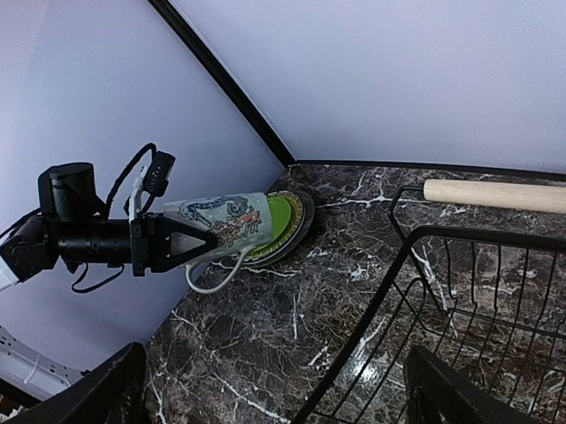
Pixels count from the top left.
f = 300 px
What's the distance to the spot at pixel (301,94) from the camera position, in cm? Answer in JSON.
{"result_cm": 63.7}
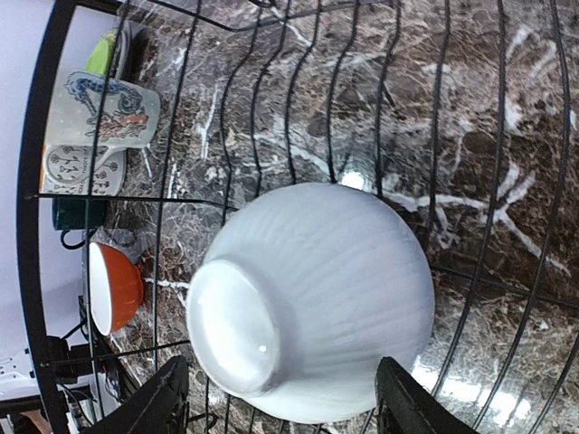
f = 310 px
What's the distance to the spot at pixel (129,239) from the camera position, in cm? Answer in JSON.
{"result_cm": 38.4}
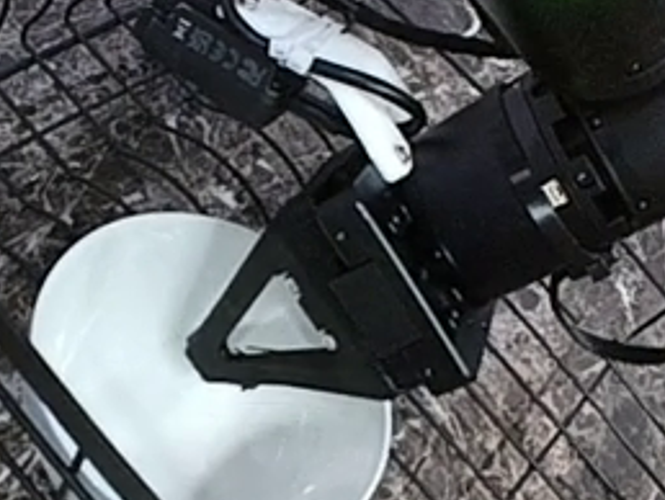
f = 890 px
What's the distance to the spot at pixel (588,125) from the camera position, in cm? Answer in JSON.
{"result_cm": 22.5}
